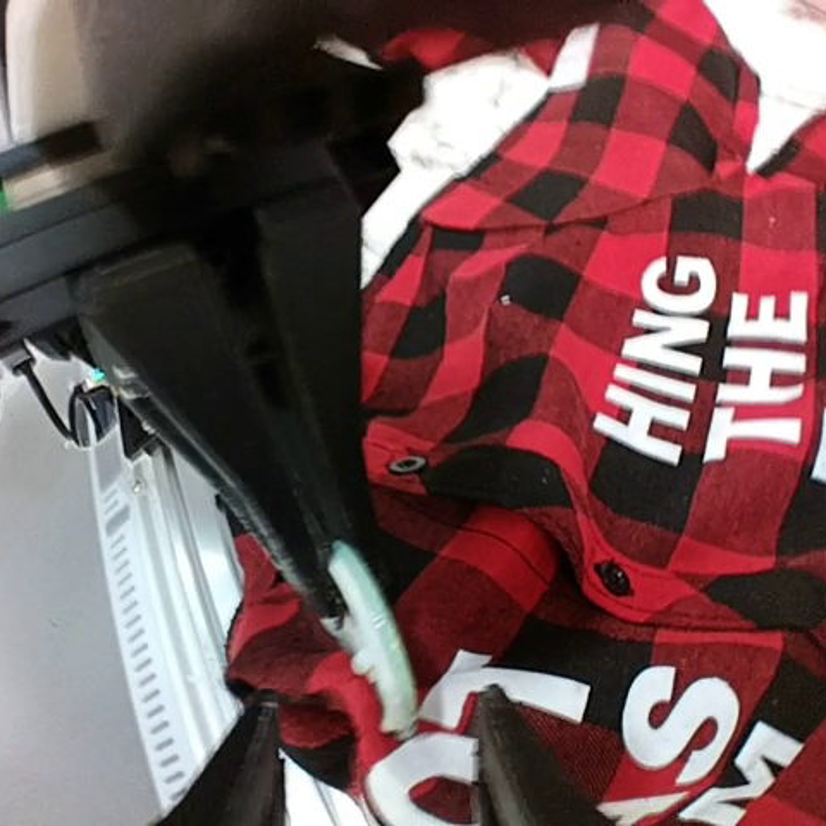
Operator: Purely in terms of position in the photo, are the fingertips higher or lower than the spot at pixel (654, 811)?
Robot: higher
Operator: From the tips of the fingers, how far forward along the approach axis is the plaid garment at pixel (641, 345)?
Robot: roughly 16.1 centimeters
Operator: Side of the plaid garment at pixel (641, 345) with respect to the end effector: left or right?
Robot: right
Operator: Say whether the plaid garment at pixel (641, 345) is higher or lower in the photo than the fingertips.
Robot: higher
